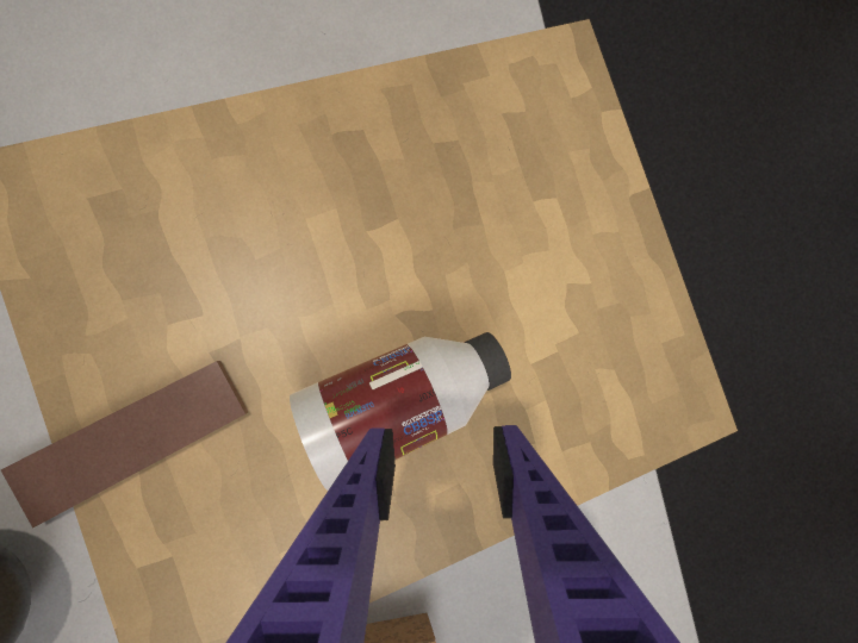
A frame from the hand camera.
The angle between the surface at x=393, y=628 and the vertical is 0 degrees.
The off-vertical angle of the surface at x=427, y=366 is 60 degrees.
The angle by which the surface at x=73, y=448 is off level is 0 degrees.
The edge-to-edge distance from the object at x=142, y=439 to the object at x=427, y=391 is 1 in.
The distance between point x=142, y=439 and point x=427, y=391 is 6 in.
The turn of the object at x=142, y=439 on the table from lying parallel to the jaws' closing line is 27 degrees.
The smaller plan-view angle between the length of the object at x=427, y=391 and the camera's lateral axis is 23 degrees.
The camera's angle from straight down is 12 degrees.
